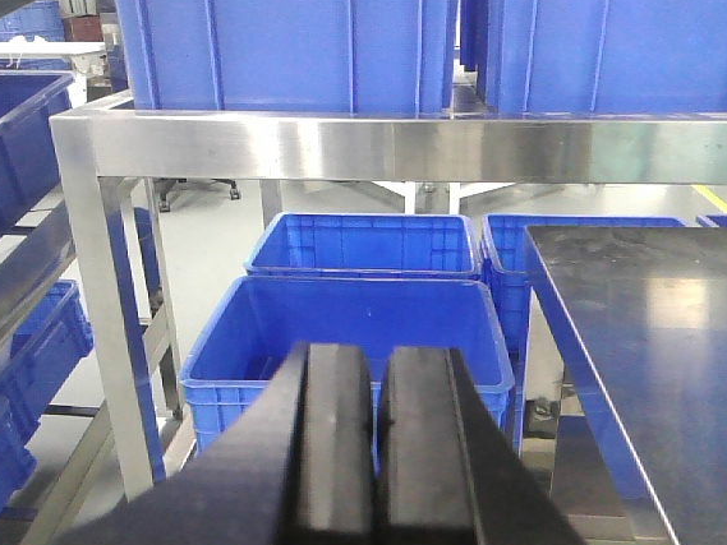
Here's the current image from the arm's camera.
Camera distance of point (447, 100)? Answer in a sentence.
From the lens, point (447, 100) is about 0.619m away.
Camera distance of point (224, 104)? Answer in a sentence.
From the lens, point (224, 104) is about 0.614m away.
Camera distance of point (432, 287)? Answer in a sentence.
From the lens, point (432, 287) is about 1.023m away.
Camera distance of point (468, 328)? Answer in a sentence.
From the lens, point (468, 328) is about 1.038m away.
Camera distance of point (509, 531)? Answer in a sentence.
From the lens, point (509, 531) is about 0.071m away.
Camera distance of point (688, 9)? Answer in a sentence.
From the lens, point (688, 9) is about 0.582m away.
